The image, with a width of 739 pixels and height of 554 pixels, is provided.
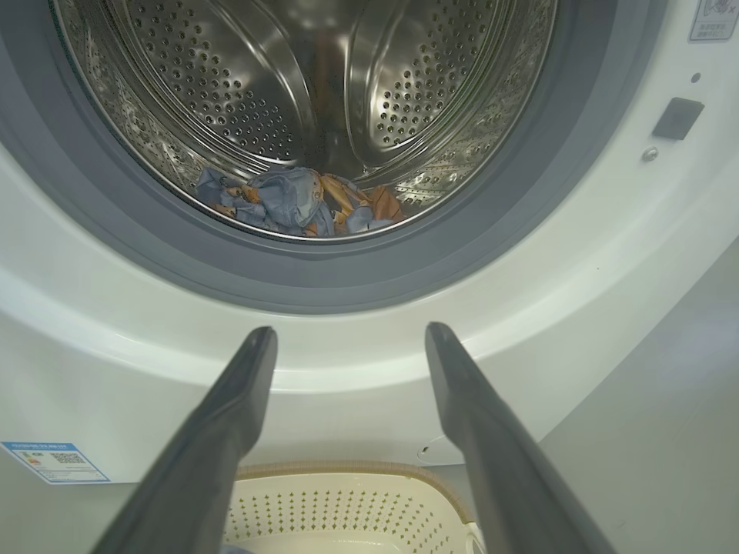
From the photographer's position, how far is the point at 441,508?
0.365 meters

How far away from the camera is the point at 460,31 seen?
47.2 cm

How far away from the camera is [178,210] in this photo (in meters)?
0.266

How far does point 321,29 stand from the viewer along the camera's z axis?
0.452 m

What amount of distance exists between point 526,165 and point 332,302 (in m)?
0.158

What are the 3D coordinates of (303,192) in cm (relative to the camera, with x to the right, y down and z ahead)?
(-7.5, -9.6, 42.4)

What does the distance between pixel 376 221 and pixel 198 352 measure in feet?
0.721

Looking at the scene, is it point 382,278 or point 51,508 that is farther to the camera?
point 51,508

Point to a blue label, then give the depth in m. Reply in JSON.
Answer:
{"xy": [54, 462], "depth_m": 0.358}

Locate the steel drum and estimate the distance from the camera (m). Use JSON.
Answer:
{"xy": [299, 85], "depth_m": 0.490}

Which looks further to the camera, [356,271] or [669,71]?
[356,271]

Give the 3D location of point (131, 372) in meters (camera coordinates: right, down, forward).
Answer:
(-0.176, 0.070, 0.272)

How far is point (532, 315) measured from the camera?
0.297m

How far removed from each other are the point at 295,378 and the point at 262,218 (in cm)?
18.3

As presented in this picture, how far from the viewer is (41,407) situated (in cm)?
28.9

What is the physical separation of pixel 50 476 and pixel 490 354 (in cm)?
46.8

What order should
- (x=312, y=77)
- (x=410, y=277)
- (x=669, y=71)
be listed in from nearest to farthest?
1. (x=669, y=71)
2. (x=410, y=277)
3. (x=312, y=77)

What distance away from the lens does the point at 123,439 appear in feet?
1.114

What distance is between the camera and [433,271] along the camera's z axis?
265 mm
